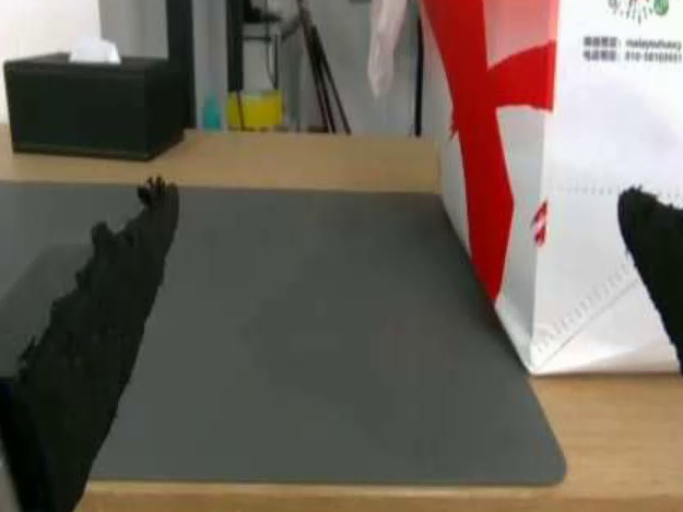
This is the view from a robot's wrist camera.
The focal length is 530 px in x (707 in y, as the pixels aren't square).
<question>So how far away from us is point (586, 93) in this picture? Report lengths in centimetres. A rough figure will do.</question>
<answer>31 centimeters.</answer>
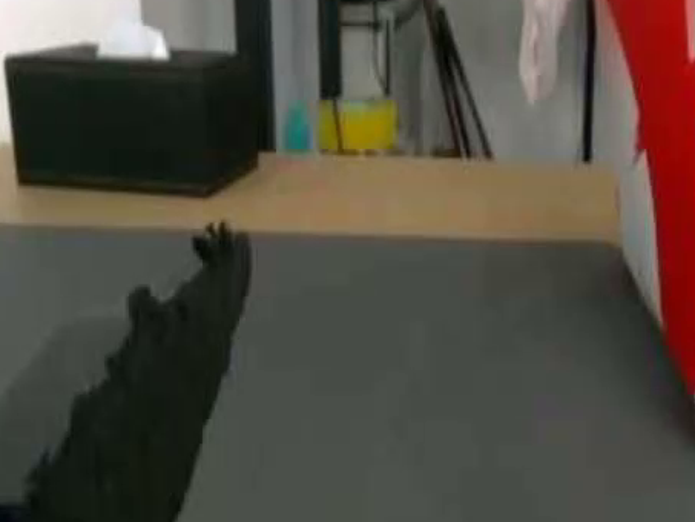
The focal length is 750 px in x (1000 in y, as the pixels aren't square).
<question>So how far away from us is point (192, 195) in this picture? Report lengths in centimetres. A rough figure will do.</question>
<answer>75 centimeters.</answer>
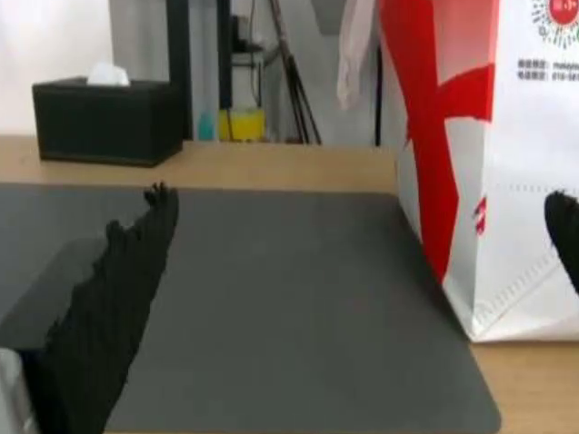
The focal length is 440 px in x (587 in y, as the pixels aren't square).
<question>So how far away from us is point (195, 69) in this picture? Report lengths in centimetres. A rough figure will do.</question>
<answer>119 centimeters.</answer>
